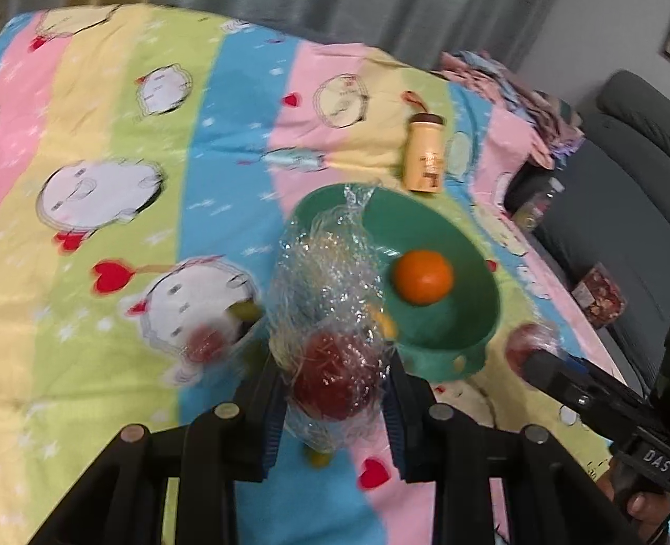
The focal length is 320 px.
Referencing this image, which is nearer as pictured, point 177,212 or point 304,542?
point 304,542

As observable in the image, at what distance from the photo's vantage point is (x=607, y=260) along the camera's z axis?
21.76 inches

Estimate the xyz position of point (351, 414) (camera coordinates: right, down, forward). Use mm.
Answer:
(5, 48, 101)

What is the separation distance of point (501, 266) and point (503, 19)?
1.159m

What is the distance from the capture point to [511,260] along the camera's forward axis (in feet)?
1.746

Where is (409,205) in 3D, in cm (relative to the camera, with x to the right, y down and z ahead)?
(8.3, -7.5, 34.9)

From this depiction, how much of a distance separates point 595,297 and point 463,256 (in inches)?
19.01

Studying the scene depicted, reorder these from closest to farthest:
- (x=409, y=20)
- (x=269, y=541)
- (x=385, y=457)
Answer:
(x=269, y=541) → (x=385, y=457) → (x=409, y=20)

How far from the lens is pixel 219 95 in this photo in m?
0.393

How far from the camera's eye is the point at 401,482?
7.88 inches

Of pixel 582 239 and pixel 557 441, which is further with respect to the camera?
pixel 582 239

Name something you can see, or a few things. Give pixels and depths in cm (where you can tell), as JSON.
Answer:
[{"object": "colourful cartoon-print cloth", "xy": [75, 294], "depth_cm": 20.8}, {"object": "grey sofa", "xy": [662, 200]}, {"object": "yellow bottle", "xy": [425, 152], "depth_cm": 50.1}, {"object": "green bowl", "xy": [470, 285], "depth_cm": 31.7}, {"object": "orange", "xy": [422, 277], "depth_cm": 31.1}]

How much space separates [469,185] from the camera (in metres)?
0.680

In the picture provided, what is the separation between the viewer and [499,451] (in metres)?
0.064

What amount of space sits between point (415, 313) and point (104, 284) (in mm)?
306

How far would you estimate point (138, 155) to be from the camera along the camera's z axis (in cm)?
37.4

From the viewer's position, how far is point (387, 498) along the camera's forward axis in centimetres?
18.8

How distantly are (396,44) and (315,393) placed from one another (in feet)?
3.734
